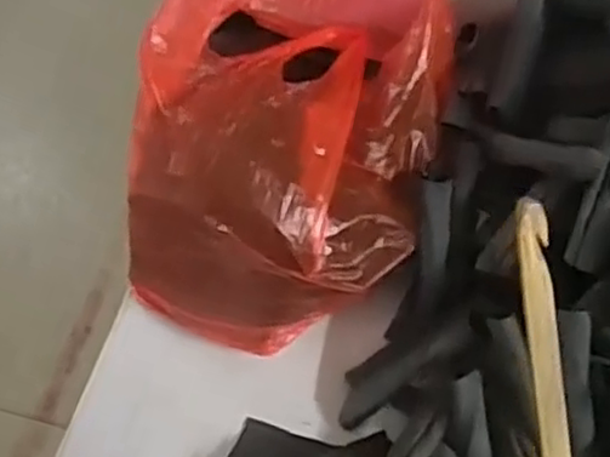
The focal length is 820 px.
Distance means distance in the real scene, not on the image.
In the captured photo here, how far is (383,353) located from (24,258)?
1.487 meters

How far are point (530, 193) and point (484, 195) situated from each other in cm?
4.4

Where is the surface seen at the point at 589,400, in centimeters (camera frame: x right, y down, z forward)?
(22.2, 13.3, 64.9)

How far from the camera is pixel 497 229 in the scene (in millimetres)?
716

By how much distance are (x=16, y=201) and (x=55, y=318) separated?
0.452 meters

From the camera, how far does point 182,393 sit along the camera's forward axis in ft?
2.543

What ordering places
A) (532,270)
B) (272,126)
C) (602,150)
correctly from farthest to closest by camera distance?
1. (272,126)
2. (602,150)
3. (532,270)

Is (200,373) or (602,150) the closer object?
(602,150)

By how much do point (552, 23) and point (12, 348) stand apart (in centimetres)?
132.3

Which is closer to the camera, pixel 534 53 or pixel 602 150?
pixel 602 150

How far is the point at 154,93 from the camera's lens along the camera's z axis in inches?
29.30

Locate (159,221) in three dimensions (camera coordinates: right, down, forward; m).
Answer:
(-0.137, -0.008, 0.765)

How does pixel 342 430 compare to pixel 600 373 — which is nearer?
pixel 600 373

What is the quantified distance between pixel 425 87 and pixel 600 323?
0.830 ft

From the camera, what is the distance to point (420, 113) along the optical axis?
74.8 centimetres

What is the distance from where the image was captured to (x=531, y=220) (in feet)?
1.123

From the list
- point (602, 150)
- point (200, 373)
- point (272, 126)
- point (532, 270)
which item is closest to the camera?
point (532, 270)

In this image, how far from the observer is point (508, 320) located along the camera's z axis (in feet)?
2.188

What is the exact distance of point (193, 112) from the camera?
0.713 m

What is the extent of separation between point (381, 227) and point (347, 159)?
6.9 centimetres

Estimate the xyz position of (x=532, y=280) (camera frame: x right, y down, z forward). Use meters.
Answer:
(0.096, 0.021, 0.349)

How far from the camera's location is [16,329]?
1705 millimetres

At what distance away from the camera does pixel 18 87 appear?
2.075 meters
